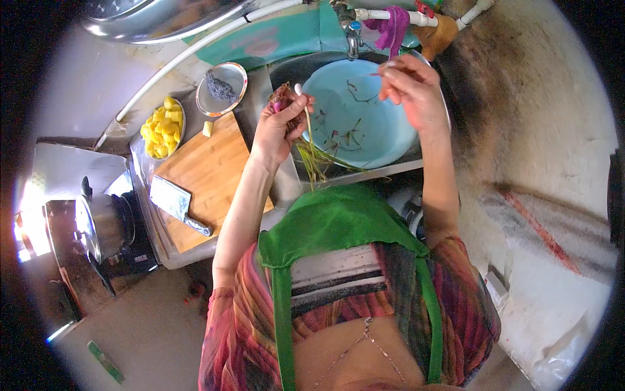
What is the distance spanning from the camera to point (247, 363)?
0.467ft

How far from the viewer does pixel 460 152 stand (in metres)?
0.566

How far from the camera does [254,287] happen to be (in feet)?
0.653

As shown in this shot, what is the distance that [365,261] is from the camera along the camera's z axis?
0.201 meters

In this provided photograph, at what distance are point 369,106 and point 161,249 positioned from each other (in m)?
0.883

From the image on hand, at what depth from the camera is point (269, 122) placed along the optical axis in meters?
0.264

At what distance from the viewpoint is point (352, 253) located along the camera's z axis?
21.0 cm

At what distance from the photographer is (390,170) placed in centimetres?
44.0

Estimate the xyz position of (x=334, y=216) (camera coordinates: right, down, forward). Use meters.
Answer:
(0.020, 0.026, 0.291)

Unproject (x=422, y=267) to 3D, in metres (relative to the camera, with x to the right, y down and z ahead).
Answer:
(0.114, 0.078, 0.194)

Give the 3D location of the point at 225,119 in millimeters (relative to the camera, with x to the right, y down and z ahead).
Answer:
(-247, -206, 448)

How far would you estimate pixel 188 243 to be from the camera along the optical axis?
52.4 centimetres

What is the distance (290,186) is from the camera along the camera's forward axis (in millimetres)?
489

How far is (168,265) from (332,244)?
2.349 ft
